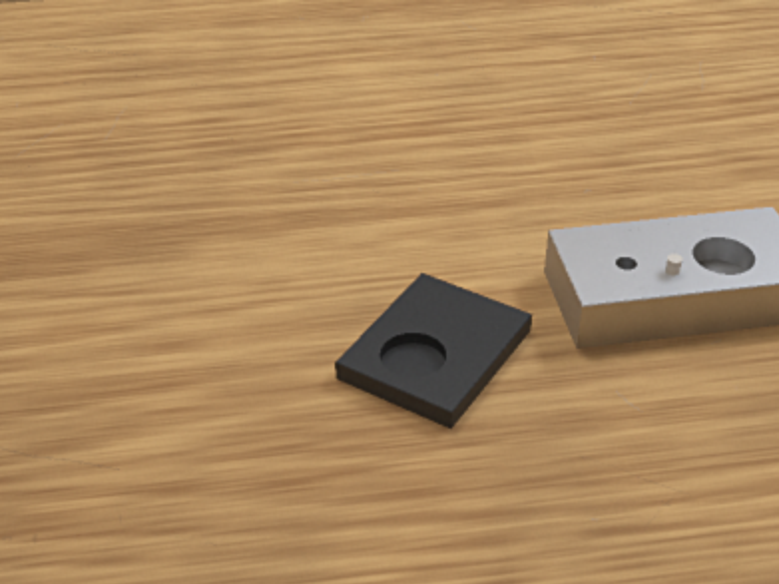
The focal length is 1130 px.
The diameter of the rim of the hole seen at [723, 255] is 3.0 centimetres.
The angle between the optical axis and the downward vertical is 51 degrees.
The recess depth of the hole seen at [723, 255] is 1.4 centimetres.
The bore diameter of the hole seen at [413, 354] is 3.1 centimetres.
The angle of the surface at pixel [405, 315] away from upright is 90 degrees.
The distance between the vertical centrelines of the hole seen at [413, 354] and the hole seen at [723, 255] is 16.0 centimetres.
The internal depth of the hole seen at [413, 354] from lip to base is 0.7 centimetres.
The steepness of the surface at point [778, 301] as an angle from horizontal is 90 degrees.
